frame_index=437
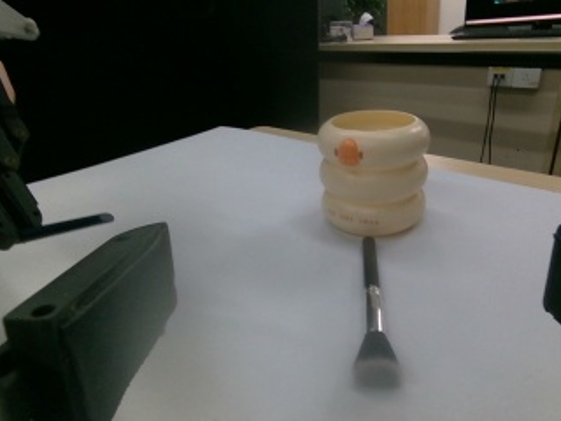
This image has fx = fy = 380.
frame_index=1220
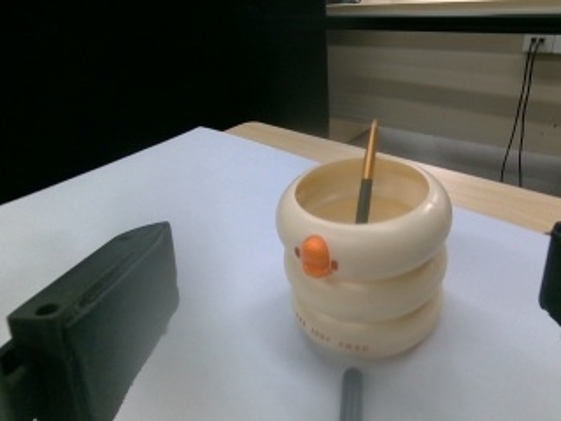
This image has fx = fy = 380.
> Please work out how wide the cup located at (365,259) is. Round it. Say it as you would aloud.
Ten centimetres
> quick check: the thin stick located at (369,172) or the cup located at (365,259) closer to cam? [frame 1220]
The cup
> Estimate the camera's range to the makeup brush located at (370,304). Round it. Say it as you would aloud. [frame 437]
Twenty-six centimetres
